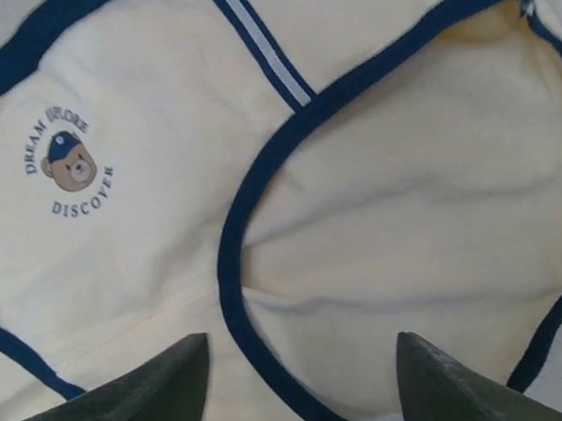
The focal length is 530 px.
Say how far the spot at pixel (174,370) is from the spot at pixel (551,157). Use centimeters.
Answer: 12.9
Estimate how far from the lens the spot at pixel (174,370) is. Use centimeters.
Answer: 10.6
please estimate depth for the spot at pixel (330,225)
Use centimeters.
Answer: 17.9
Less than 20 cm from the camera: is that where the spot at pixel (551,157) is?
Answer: yes
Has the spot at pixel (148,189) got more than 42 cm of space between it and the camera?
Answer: no
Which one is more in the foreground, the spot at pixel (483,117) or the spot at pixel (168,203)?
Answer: spot at pixel (483,117)
